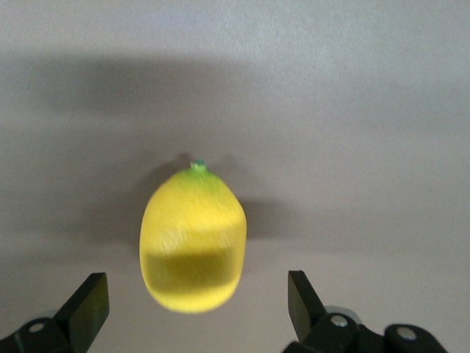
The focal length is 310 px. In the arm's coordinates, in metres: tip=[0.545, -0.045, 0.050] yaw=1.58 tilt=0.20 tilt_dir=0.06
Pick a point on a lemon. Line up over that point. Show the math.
Lemon: at (193, 237)
Spot straight below the gripper: (198, 275)
Offset right in the image ≈ -0.002 m
Offset up in the image ≈ 0.026 m
Image right, in the arm's axes = (cos(yaw), sin(yaw)) = (cos(1.58), sin(1.58)) = (-0.009, 1.000)
Image up, in the arm's axes = (-sin(yaw), cos(yaw)) = (-1.000, -0.009)
Move = offset right × image right + offset up × image up = -0.002 × (-0.009, 1.000) + 0.026 × (-1.000, -0.009) = (-0.026, -0.002) m
Goal = tip + move = (0.545, -0.045) + (-0.026, -0.002) = (0.519, -0.047) m
Length of the move = √((-0.026)² + (-0.002)²) = 0.026 m
Lined up before the move (within 0.02 m)? 0.026 ≥ 0.02, so no
